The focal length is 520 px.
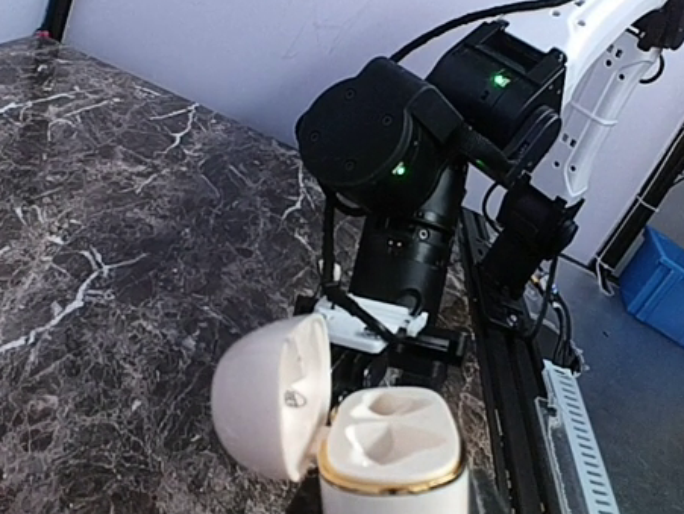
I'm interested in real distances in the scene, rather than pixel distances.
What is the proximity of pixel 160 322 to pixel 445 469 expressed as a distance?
322 mm

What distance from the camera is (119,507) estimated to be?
0.233 m

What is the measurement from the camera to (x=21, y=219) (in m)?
0.363

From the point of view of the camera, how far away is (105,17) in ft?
2.384

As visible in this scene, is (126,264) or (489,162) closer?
(489,162)

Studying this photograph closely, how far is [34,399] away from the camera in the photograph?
257mm

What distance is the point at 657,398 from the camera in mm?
552

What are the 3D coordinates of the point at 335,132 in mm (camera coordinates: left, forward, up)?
(3, 246, 60)

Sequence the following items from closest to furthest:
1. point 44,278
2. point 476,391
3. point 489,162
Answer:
point 489,162 < point 44,278 < point 476,391

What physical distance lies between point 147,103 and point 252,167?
174 millimetres

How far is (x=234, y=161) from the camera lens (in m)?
0.602

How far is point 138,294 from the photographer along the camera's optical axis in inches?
14.34

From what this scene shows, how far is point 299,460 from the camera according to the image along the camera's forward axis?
80mm

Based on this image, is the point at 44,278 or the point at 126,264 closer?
the point at 44,278

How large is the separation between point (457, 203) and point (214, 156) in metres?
0.364

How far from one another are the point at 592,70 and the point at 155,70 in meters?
0.642

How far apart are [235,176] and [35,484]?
1.353 ft

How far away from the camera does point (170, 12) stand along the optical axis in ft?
2.339

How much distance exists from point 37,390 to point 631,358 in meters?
0.664

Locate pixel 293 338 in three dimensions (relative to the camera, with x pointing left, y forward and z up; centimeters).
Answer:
(0.8, 8.7, -1.4)

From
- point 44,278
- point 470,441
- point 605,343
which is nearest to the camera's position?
point 44,278

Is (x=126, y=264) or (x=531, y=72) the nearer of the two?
(x=531, y=72)

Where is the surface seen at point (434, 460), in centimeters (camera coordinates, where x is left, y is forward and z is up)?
(-1.2, 6.8, -2.8)
